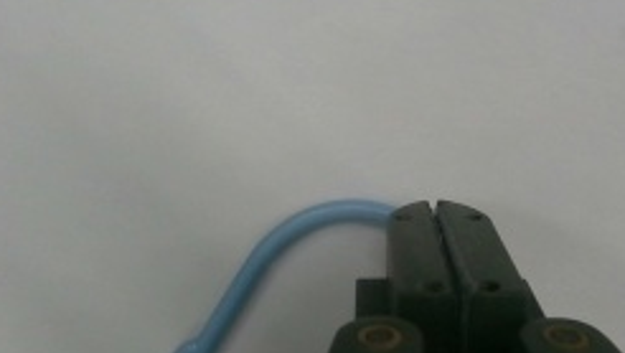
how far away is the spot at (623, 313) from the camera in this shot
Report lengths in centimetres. ~10.1 cm
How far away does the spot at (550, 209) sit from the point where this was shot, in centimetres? ~10.8 cm
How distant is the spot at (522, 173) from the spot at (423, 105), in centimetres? ~2.5 cm
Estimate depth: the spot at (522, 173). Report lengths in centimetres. ~11.0 cm
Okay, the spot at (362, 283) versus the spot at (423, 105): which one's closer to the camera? the spot at (362, 283)
